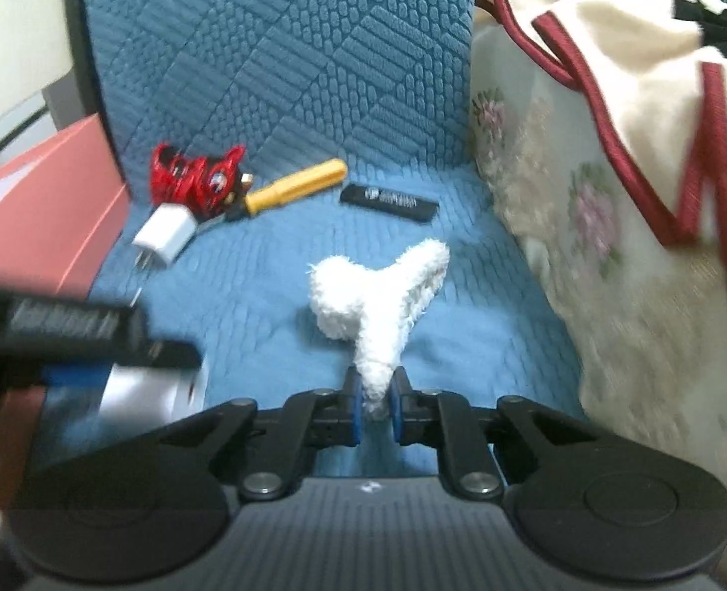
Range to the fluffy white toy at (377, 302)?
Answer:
roughly 6.0in
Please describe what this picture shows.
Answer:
A black two-fingered gripper is positioned at a fluffy white object on a blue textured fabric surface, with several small items behind it and a floral fabric with red trim to the right.
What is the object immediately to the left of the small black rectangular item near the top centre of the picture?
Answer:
A tool with a yellow handle, resembling a screwdriver.
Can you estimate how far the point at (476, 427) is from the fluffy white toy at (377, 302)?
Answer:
roughly 3.3in
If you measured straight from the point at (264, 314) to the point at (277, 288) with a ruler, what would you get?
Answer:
roughly 0.9in
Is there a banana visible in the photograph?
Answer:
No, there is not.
